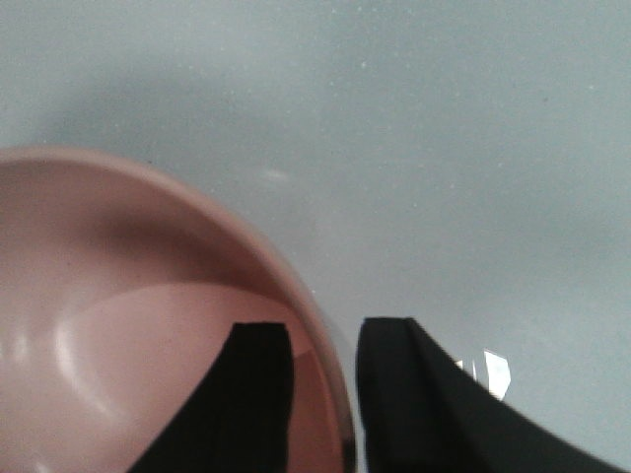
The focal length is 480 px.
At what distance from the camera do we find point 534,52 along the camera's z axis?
0.144 m

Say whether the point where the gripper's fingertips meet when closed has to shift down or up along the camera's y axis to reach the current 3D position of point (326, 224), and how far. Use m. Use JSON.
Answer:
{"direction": "up", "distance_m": 0.032}

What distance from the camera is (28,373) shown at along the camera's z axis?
0.147m

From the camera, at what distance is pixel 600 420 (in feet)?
0.485

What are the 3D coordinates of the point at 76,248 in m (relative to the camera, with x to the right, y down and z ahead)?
(-0.068, 0.007, 0.140)

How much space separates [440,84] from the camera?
14.9 cm

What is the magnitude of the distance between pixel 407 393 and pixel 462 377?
10 millimetres

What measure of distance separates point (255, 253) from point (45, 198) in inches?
2.24

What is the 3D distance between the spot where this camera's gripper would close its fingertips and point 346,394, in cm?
2.8

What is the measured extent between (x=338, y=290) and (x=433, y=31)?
0.085 meters

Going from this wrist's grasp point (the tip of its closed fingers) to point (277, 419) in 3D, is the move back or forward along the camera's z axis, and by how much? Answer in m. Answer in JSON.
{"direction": "back", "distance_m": 0.034}

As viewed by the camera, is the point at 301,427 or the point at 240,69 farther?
the point at 240,69

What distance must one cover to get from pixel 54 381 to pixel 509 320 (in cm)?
14.1

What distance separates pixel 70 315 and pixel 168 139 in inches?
2.53

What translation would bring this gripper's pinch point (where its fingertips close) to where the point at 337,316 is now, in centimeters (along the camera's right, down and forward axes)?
(0.5, -0.2, 4.2)

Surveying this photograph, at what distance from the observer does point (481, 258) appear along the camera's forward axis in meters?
0.150

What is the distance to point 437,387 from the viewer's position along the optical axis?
8.4 cm

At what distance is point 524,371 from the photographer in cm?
15.1

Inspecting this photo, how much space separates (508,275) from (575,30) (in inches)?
2.91

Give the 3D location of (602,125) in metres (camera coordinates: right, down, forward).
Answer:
(0.084, -0.029, 0.142)

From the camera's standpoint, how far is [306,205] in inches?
6.22

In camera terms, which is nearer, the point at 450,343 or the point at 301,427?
the point at 301,427

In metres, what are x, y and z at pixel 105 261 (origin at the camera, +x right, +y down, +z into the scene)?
(-0.062, 0.011, 0.145)

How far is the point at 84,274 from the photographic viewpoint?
14.7 centimetres
